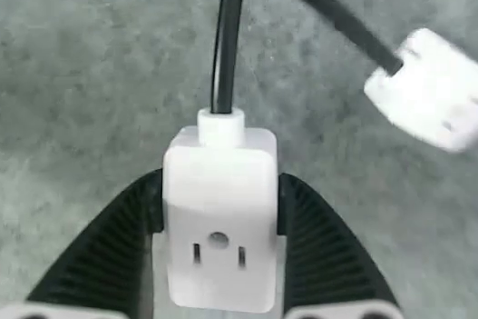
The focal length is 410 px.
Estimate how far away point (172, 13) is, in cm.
16.2
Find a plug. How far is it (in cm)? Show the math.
Location: (443, 99)
Edges: (410, 133), (469, 59)
Span in pixels = √((469 − 410)² + (133 − 59)²) = 95 px
Physical span ≈ 3.3 cm
Depth = focal length × physical span ÷ span in pixels = 410 × 3.3 ÷ 95 = 14.2 cm
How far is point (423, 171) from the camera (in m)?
0.188
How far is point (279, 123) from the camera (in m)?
0.181
